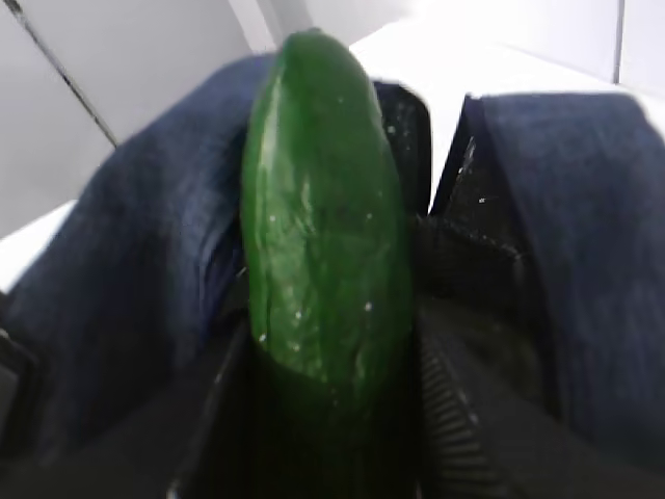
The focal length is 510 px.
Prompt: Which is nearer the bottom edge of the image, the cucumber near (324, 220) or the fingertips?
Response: The fingertips.

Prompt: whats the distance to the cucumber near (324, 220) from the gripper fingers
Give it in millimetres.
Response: 40 mm.

